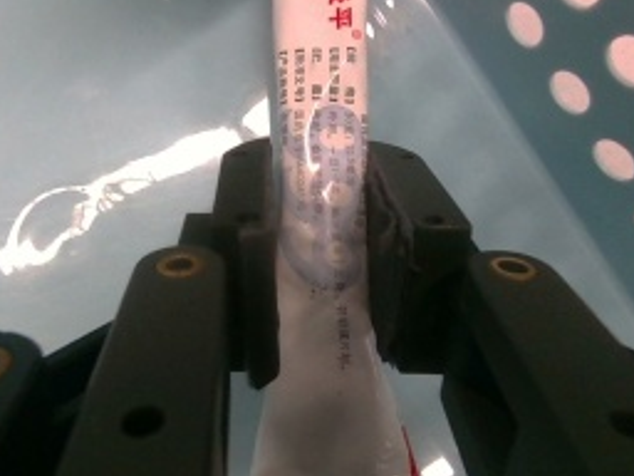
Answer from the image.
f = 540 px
The white tube at x=318, y=26 lies at a distance from point x=105, y=149 of about 0.053 metres.
The estimated depth of the white tube at x=318, y=26 from the camera is 0.089 metres.
In the comparison between point x=395, y=140 and point x=330, y=145, the closer to the camera is point x=330, y=145.
The scene depth at point x=271, y=365 is 0.085 metres.
The image puts point x=590, y=318 at a depth of 0.072 metres.
